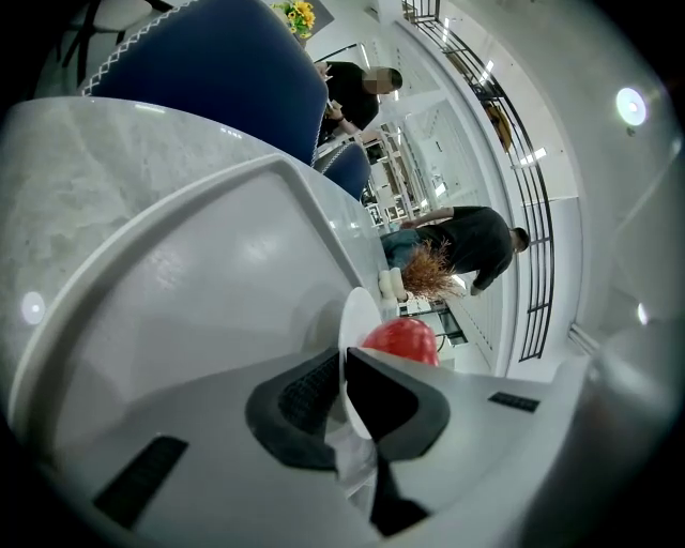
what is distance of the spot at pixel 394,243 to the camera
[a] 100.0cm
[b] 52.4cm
[a] 100.0cm

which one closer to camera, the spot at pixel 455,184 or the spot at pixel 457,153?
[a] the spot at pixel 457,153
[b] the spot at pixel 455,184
[a] the spot at pixel 457,153

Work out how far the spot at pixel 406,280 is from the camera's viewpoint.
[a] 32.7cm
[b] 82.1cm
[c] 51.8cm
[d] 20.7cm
[c] 51.8cm

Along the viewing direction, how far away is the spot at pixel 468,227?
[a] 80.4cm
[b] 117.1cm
[a] 80.4cm

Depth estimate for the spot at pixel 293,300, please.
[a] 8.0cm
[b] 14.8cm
[b] 14.8cm

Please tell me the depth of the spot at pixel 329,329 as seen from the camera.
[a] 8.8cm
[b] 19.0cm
[b] 19.0cm

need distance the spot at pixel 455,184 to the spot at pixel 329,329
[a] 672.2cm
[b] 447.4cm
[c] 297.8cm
[b] 447.4cm

